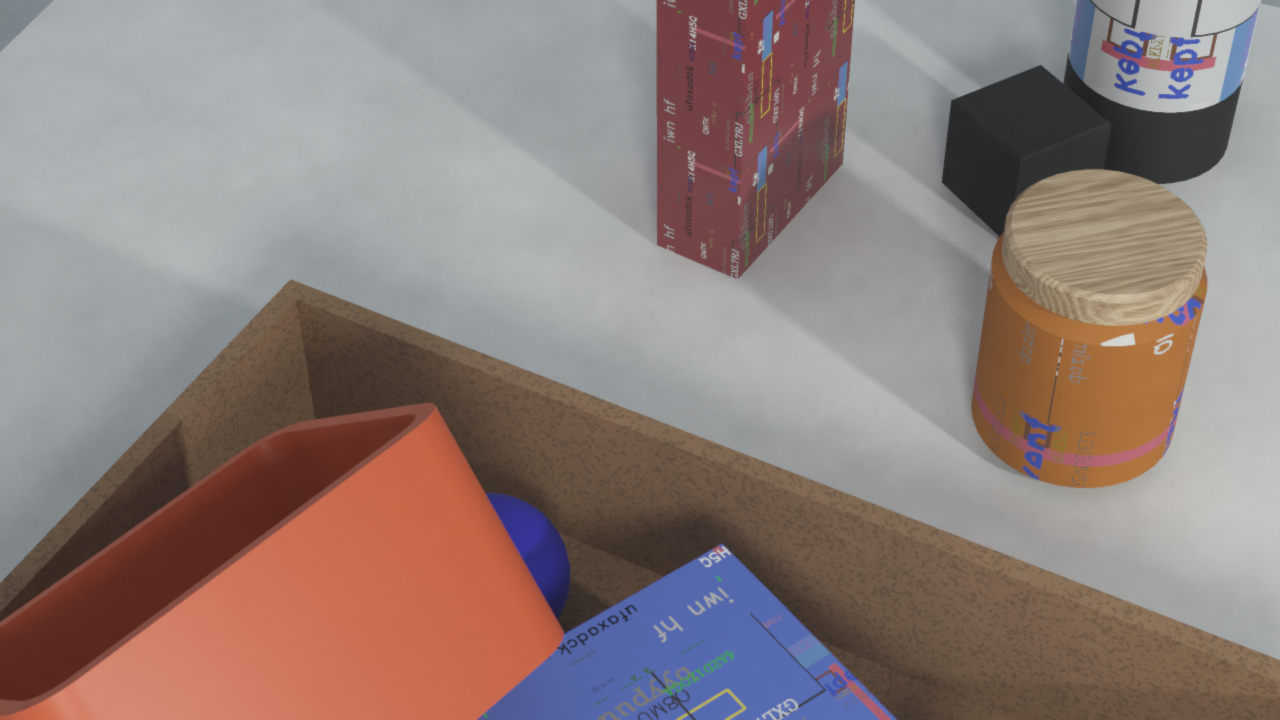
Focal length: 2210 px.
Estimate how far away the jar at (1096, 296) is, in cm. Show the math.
Real size ≈ 11.9 cm
Edges: (1069, 486), (1114, 171)
Size in pixels = √((1114 − 1069)² + (486 − 171)²) = 318 px
Distance from the camera = focal length × real size / size in pixels = 2210 × 11.9 / 318 = 82.7 cm
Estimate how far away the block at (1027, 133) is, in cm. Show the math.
Real size ≈ 6.9 cm
Edges: (947, 186), (1081, 99)
Size in pixels = √((1081 − 947)² + (186 − 99)²) = 160 px
Distance from the camera = focal length × real size / size in pixels = 2210 × 6.9 / 160 = 95.3 cm
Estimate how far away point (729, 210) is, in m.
0.90
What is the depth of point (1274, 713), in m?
0.70
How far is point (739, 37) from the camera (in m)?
0.84
